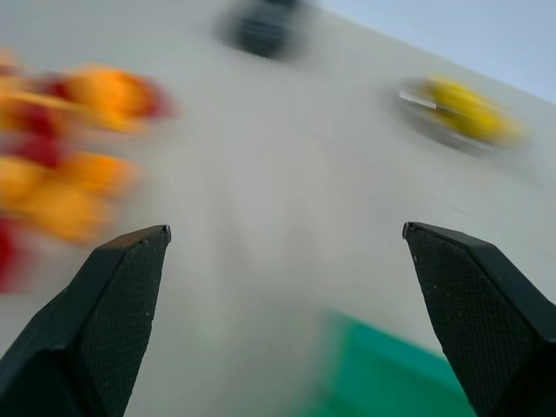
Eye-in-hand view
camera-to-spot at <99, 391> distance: 6.2 cm
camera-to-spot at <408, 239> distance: 10.4 cm
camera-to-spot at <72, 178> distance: 23.0 cm
